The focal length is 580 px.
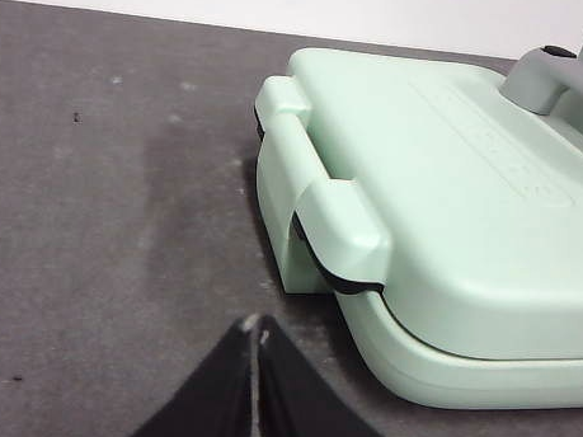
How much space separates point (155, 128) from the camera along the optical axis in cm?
44.3

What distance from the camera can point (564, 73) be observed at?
332 millimetres

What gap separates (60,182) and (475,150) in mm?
248

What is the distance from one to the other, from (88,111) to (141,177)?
4.07 inches

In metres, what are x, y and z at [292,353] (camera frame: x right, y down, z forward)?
(0.000, 0.024, 0.103)

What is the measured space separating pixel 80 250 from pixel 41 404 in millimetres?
98

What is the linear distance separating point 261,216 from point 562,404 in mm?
196

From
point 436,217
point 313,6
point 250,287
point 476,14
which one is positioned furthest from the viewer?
point 476,14

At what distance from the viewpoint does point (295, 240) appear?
0.959ft

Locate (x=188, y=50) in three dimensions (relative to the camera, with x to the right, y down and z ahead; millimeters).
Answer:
(-109, -179, 602)

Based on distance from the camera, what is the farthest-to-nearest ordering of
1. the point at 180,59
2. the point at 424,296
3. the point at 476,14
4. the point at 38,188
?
the point at 476,14 > the point at 180,59 > the point at 38,188 > the point at 424,296

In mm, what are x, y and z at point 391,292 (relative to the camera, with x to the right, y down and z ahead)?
(40, 29, 233)

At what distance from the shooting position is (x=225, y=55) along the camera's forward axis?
0.613 meters

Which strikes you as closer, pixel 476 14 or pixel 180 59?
pixel 180 59

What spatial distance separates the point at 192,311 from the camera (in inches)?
11.51

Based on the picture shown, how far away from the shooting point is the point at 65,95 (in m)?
0.459

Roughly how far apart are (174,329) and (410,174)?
0.442 feet

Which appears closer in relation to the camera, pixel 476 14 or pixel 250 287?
pixel 250 287

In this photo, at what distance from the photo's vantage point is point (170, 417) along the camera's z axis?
8.2 centimetres

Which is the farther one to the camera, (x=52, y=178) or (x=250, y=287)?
(x=52, y=178)

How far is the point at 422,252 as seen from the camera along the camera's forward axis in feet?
0.736

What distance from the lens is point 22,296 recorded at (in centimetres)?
27.6

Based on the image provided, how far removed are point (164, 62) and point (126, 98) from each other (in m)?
0.099
